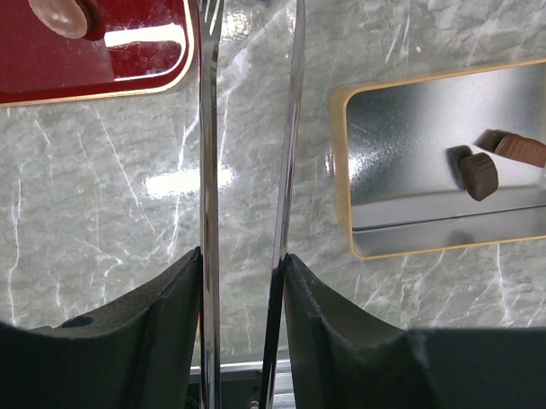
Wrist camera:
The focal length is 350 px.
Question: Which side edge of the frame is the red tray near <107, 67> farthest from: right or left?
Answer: Right.

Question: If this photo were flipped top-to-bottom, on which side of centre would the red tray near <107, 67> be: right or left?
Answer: Left.

